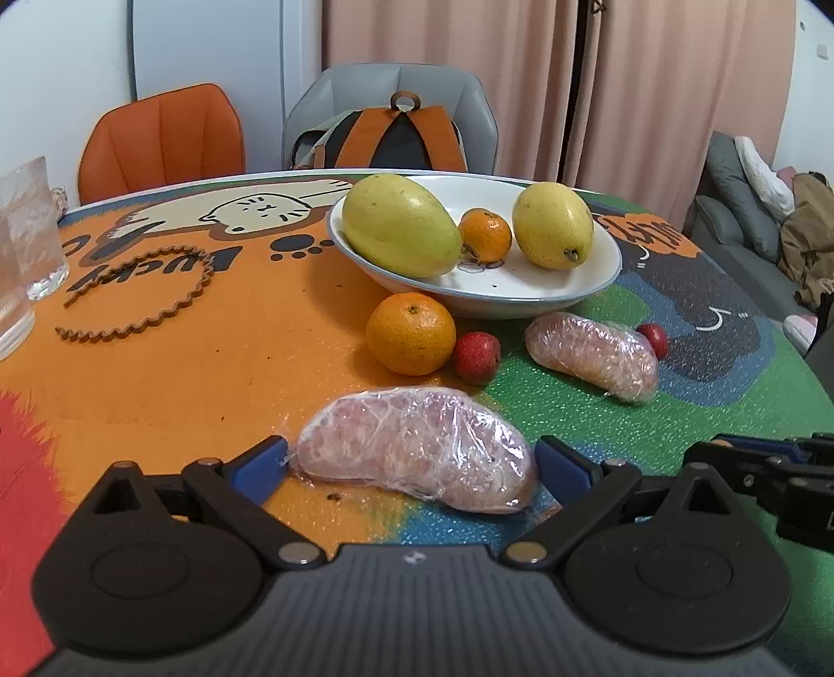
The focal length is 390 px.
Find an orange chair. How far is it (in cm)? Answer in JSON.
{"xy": [162, 141], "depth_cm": 78.1}
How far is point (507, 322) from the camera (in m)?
0.234
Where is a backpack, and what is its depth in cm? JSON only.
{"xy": [402, 136], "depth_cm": 68.8}
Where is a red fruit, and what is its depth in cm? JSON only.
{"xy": [476, 357], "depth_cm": 18.2}
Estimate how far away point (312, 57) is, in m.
0.976
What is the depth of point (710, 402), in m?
0.189
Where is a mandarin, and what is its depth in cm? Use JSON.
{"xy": [485, 235], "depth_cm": 25.6}
